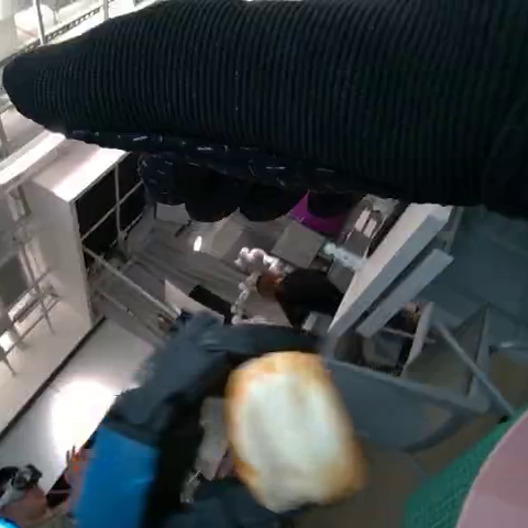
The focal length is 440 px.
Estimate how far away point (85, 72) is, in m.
0.086
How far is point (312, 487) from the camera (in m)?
0.150
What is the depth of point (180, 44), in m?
0.080
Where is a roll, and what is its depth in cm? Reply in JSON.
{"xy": [290, 441], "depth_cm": 15.4}
